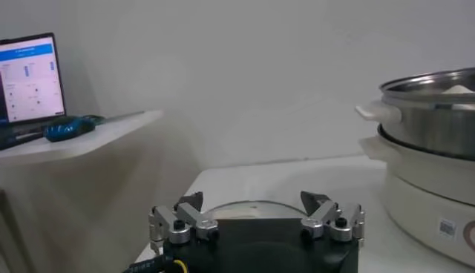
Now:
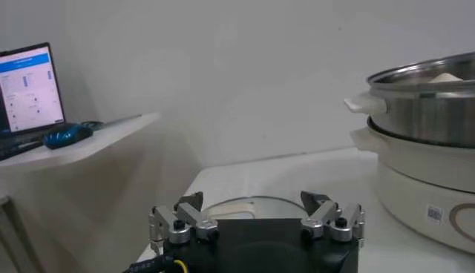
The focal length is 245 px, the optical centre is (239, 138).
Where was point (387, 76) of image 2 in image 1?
[401, 84]
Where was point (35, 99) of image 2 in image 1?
[36, 89]
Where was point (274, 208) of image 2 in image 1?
[277, 214]
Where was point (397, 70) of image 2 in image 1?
[411, 79]
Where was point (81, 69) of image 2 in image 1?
[84, 62]
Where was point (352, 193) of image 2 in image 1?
[357, 202]
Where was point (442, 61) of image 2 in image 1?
[456, 73]
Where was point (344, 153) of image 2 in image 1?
[347, 161]
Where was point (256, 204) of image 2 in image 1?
[259, 208]
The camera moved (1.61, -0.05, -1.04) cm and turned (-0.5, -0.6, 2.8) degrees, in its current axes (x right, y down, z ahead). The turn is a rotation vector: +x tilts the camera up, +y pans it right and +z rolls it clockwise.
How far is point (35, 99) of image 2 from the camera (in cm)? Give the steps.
In image 1: (36, 89)
Lens distortion: small
Corrected for the turn = (36, 89) rotated by (0.5, 0.6, -2.8) degrees = (38, 97)
Disparity in x = 38 - 35 = 3 px, too small to triangulate
Depth by eye ≈ 70.2 cm
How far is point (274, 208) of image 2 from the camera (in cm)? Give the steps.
In image 1: (277, 214)
Lens distortion: small
Corrected for the turn = (277, 214) rotated by (0.5, 0.6, -2.8) degrees = (283, 210)
Disparity in x = 283 - 274 = 9 px, too small to triangulate
Depth by eye ≈ 48.3 cm
